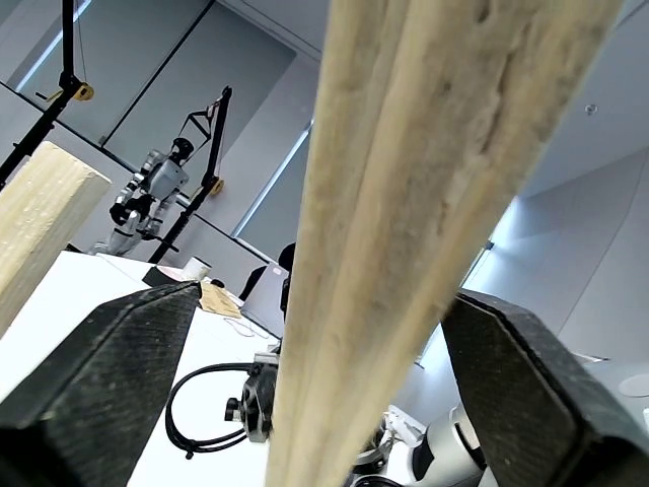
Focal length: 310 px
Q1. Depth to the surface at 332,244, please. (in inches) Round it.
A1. Around 3 inches.

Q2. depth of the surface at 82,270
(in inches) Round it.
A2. Around 25 inches.

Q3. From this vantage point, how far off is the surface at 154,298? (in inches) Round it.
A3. Around 3 inches.

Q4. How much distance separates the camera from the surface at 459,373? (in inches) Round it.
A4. Around 3 inches.

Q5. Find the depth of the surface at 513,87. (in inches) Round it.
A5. Around 2 inches.

